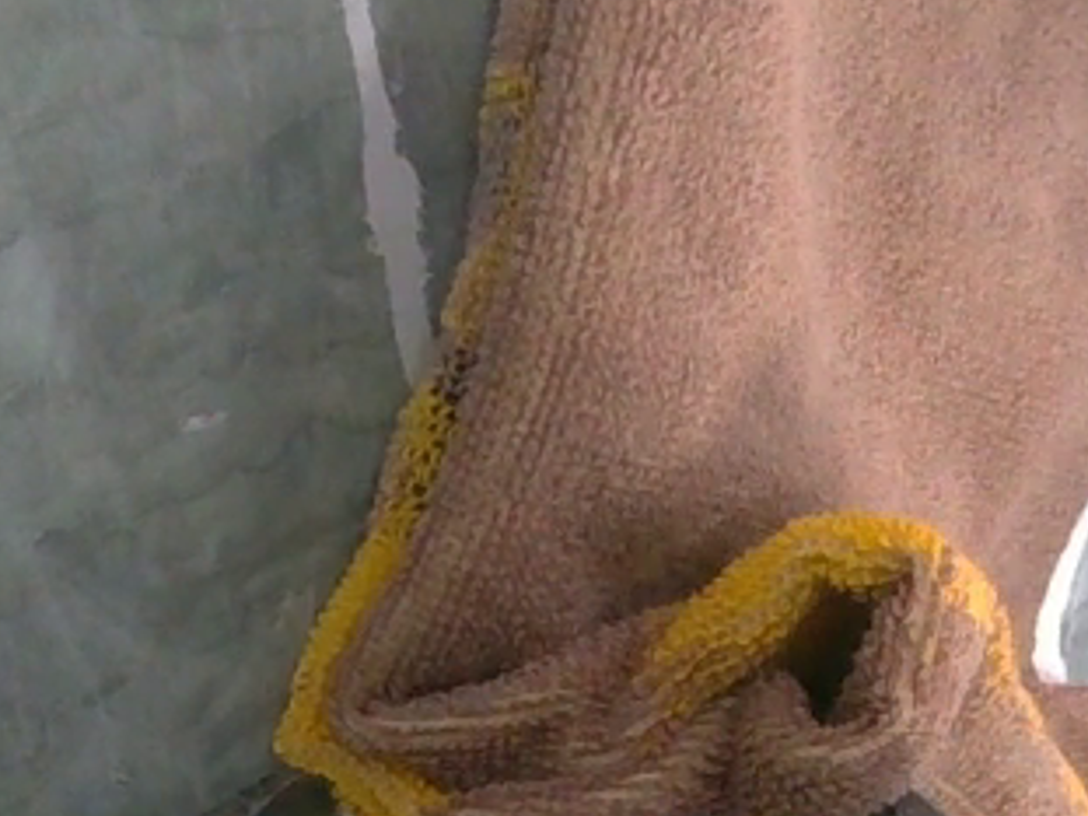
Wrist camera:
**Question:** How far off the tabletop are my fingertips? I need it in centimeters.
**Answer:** I'd estimate 2.1 cm.

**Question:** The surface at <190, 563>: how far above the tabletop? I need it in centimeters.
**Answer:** It's 0.0 cm up.

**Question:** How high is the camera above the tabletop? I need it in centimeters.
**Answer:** The camera is at 11.9 cm.

